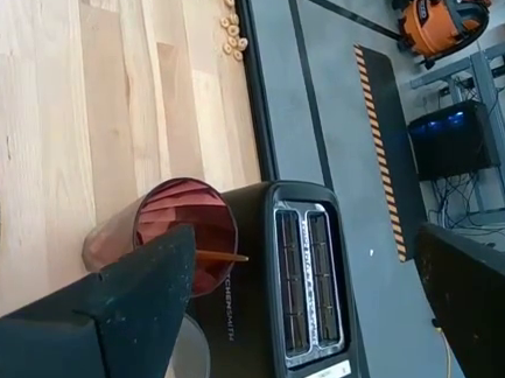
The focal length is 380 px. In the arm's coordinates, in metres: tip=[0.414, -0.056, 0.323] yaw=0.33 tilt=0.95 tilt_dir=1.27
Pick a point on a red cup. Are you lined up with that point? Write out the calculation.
Red cup: pixel (190, 198)
Spot straight below the gripper: (49, 293)
Offset right in the image ≈ 0.066 m
Offset up in the image ≈ 0.073 m
Image right, in the arm's axes = (cos(yaw), sin(yaw)) = (cos(0.33), sin(0.33)) = (0.946, 0.324)
Image up, in the arm's axes = (-sin(yaw), cos(yaw)) = (-0.324, 0.946)
Move = offset right * image right + offset up * image up = 0.066 * (0.946, 0.324) + 0.073 * (-0.324, 0.946) = (0.039, 0.090) m
Target = tip + move = (0.414, -0.056) + (0.039, 0.090) = (0.453, 0.034) m
Distance to move = sqrt(0.039^2 + 0.090^2) = 0.098 m
Lined up (within 0.02 m)? 0.098 >= 0.02, so no
